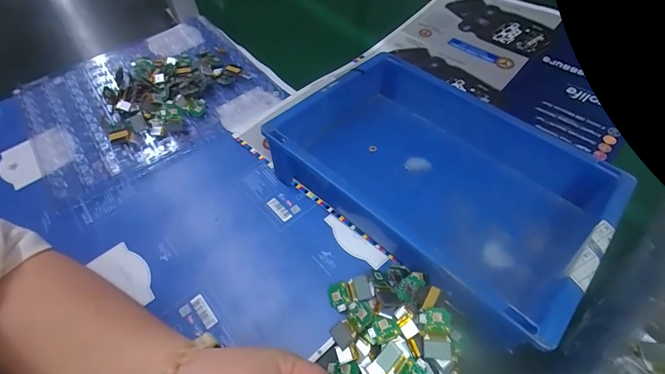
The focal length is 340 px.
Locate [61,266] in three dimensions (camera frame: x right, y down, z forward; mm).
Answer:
(-226, 67, 282)

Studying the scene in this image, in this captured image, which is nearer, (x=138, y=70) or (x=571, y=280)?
(x=571, y=280)

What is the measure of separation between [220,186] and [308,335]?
0.639ft

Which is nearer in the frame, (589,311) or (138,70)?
(589,311)

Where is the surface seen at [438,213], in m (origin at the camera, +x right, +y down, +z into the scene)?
(0.109, 0.027, 0.348)

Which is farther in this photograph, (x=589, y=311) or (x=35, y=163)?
(x=35, y=163)

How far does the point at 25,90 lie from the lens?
0.47 m

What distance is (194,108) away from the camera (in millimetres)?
440

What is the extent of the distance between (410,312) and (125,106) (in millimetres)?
422

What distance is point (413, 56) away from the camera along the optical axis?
1.858ft

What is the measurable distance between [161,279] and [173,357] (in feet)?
0.39

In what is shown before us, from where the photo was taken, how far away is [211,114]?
0.44 metres

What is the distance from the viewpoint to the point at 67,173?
39.5 centimetres

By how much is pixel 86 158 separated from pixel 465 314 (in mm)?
452

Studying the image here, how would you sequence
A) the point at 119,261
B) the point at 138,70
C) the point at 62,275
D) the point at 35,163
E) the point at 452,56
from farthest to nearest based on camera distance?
the point at 452,56
the point at 138,70
the point at 35,163
the point at 119,261
the point at 62,275

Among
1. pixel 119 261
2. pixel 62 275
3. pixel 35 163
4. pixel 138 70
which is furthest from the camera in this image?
pixel 138 70

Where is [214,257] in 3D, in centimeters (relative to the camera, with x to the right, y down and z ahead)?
(-11.8, 7.1, 33.8)

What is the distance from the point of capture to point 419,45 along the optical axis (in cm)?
57.4

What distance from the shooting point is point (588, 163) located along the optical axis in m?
0.34

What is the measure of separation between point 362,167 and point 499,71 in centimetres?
31.7

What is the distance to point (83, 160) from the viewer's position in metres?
0.40

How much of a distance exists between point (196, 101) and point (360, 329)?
34.7 cm

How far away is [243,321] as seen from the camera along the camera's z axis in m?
0.30
